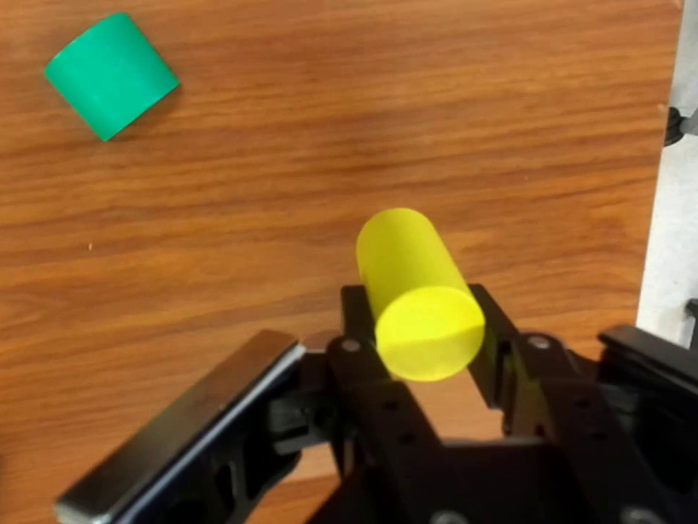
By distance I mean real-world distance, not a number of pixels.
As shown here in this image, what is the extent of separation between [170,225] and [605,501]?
182mm

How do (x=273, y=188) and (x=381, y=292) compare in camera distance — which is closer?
(x=381, y=292)

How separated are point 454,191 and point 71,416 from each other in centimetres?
20.4

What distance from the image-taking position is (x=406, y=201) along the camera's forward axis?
22.3cm

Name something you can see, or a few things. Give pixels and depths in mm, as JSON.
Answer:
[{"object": "bench", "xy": [591, 168], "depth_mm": 228}]

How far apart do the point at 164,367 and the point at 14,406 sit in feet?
0.24

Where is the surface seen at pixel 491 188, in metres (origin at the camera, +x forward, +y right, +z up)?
(0.224, 0.059, 0.030)

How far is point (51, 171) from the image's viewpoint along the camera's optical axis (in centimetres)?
20.0

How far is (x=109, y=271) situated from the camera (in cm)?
21.9

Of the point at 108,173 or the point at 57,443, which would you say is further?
the point at 57,443

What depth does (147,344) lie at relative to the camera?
0.772 ft

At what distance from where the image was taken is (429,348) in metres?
0.14

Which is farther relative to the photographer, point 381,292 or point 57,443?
point 57,443

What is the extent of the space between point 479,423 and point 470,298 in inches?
5.56

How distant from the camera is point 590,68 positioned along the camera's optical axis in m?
0.21

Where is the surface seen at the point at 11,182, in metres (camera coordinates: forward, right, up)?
(0.200, -0.129, 0.031)

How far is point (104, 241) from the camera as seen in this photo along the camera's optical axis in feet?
0.70

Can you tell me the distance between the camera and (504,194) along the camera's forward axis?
22.6cm
